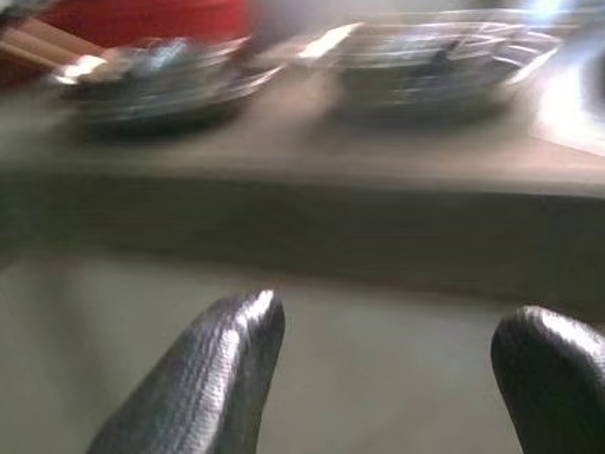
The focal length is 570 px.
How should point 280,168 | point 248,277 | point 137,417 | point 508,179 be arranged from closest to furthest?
1. point 137,417
2. point 508,179
3. point 280,168
4. point 248,277

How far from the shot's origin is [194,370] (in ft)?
0.229

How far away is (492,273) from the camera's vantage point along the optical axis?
0.977ft

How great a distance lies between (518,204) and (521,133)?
9.1 centimetres

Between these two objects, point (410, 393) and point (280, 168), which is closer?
point (280, 168)

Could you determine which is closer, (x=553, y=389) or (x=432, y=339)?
(x=553, y=389)

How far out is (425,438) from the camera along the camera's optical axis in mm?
409

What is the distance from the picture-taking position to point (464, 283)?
0.308 m

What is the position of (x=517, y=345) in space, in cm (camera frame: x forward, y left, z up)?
(9.1, -3.6, -2.0)

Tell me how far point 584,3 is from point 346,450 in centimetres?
62.5

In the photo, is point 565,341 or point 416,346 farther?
point 416,346

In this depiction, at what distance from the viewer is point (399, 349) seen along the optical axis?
0.379 meters

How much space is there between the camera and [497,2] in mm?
641

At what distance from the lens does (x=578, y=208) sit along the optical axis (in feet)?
0.860

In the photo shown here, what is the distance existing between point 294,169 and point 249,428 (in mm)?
267

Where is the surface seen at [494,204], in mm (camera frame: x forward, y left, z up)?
(281, -98, 12)

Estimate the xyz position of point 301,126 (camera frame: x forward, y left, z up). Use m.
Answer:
(0.427, 0.001, 0.075)

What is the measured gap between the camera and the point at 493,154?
1.042 feet

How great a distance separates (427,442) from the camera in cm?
41.0

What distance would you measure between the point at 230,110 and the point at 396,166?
0.197m

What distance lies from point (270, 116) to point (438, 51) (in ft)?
0.512

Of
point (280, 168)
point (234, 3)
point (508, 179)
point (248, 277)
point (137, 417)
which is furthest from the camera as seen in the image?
point (234, 3)
